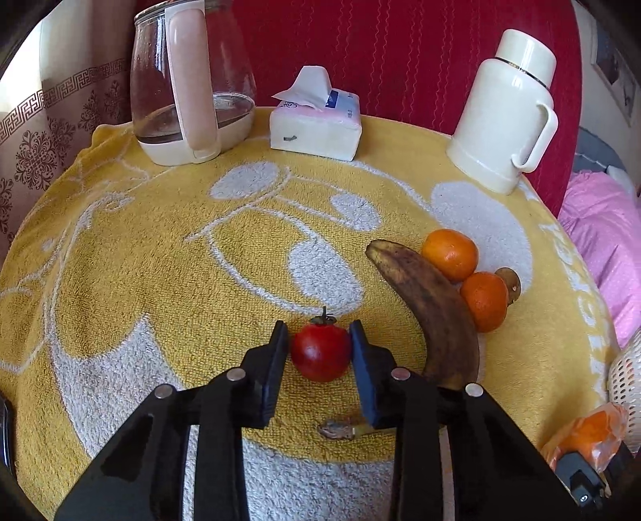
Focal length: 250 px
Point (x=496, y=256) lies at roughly 7.2in from the camera.
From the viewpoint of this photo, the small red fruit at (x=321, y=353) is 4.1in away.
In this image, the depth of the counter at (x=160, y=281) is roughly 5.2in.
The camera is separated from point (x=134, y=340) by 4.3in.
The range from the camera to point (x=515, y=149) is 8.4in.
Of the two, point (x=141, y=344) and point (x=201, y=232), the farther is point (x=201, y=232).
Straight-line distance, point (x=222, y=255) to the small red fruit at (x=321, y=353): 3.5in.
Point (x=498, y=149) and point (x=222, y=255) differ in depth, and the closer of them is point (x=222, y=255).
